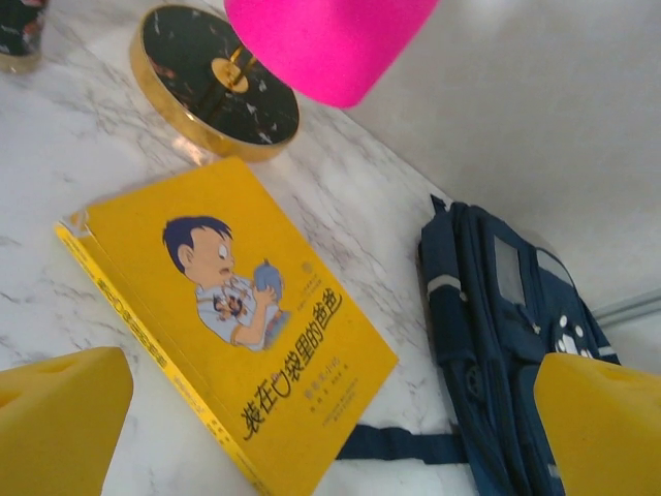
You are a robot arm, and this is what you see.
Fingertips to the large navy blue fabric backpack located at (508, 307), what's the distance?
about 40.3 cm
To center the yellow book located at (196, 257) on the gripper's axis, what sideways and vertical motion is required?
left by 8.7 cm and down by 6.0 cm
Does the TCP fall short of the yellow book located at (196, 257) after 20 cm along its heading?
no
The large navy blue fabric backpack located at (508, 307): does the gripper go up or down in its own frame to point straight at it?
down
